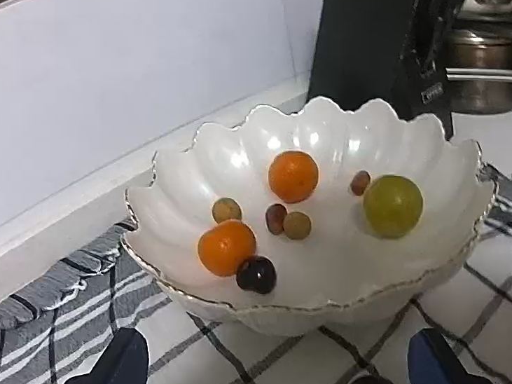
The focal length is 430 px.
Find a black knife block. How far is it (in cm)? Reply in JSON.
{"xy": [388, 32], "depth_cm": 37.3}
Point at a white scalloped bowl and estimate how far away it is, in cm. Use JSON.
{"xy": [206, 151], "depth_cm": 41.5}
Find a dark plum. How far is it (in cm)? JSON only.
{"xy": [256, 274], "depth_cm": 30.5}
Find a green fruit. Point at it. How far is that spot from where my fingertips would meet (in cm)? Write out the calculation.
Where the fingertips would meet: at (276, 332), depth ≈ 13.1 cm
Green fruit: at (393, 205), depth ≈ 31.9 cm
Forward = object depth - fingertip depth = 31.9 - 13.1 = 18.8 cm
Right of the fingertips ≈ 8.8 cm
Down from the fingertips ≈ -4.6 cm
Total distance = √(forward² + right² + down²) = √(18.8² + 8.8² + (-4.6)²) = 21.3 cm
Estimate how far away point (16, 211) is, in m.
0.361
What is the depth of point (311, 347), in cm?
27.8
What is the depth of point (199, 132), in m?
0.417
